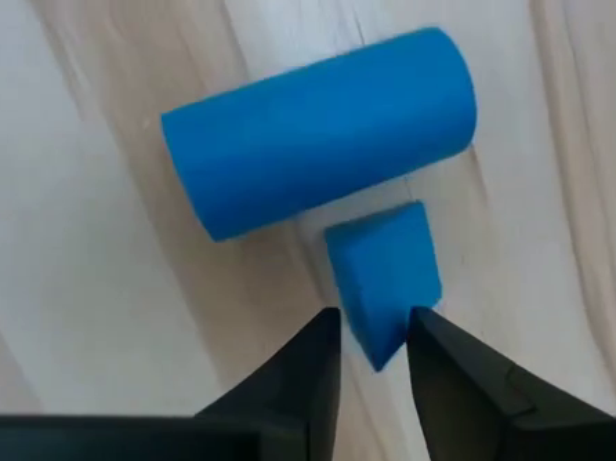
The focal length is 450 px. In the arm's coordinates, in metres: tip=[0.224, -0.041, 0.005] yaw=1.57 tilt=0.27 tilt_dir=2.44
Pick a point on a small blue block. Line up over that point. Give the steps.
Small blue block: pixel (384, 280)
Where the gripper would land: (376, 328)
Offset right in the image ~ 0.001 m
Offset up in the image ~ 0.012 m
Image right, in the arm's axes = (cos(yaw), sin(yaw)) = (cos(1.57), sin(1.57)) = (0.001, 1.000)
Image up, in the arm's axes = (-sin(yaw), cos(yaw)) = (-1.000, 0.001)
Move = offset right * image right + offset up * image up = 0.001 * (0.001, 1.000) + 0.012 * (-1.000, 0.001) = (-0.012, 0.001) m
New position = tip + move = (0.224, -0.041) + (-0.012, 0.001) = (0.212, -0.040) m
Distance to move = sqrt((-0.012)**2 + 0.001**2) = 0.012 m
Lined up before the move (within 0.02 m)? 0.012 < 0.02, so yes
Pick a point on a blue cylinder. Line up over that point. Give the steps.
Blue cylinder: pixel (319, 134)
Where the gripper would land: (376, 328)
Offset right in the image ~ -0.016 m
Offset up in the image ~ 0.044 m
Image right, in the arm's axes = (cos(yaw), sin(yaw)) = (cos(1.57), sin(1.57)) = (0.001, 1.000)
Image up, in the arm's axes = (-sin(yaw), cos(yaw)) = (-1.000, 0.001)
Move = offset right * image right + offset up * image up = -0.016 * (0.001, 1.000) + 0.044 * (-1.000, 0.001) = (-0.044, -0.016) m
New position = tip + move = (0.224, -0.041) + (-0.044, -0.016) = (0.180, -0.057) m
Distance to move = sqrt((-0.044)**2 + (-0.016)**2) = 0.047 m
Lined up before the move (within 0.02 m)? 0.047 >= 0.02, so no
